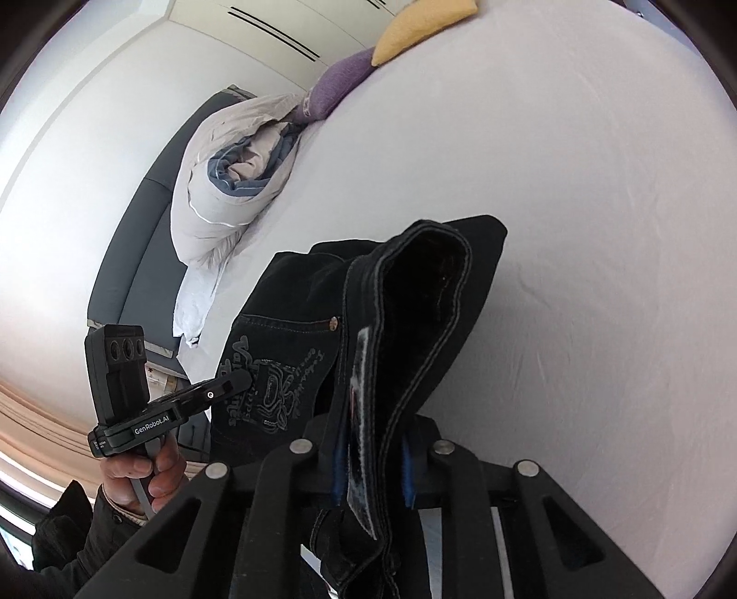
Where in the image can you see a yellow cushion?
(414,27)

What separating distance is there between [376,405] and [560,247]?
0.166m

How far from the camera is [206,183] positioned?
0.664 m

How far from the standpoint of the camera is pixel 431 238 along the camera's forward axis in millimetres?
103

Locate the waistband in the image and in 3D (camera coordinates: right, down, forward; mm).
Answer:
[363, 414], at (-1, 31, 85)

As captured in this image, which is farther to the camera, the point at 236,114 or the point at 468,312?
the point at 236,114

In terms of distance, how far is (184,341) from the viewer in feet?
3.971

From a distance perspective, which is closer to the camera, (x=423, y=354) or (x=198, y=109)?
(x=423, y=354)

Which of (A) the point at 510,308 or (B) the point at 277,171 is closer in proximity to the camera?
(A) the point at 510,308

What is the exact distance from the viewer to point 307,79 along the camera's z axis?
177.2 centimetres

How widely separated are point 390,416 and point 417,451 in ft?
0.047

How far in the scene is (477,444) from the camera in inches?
6.24

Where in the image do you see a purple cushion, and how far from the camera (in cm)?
(341, 83), 75.6 cm

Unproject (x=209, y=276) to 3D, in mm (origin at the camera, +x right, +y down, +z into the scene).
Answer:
(-661, -163, 1056)

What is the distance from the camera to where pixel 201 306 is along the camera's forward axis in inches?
40.84

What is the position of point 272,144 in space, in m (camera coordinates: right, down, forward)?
(-0.341, -0.615, 0.853)

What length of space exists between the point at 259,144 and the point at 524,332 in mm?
1024

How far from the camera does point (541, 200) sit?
0.588 ft

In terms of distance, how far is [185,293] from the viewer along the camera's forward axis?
3.618ft

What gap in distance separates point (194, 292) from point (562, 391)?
128.1cm
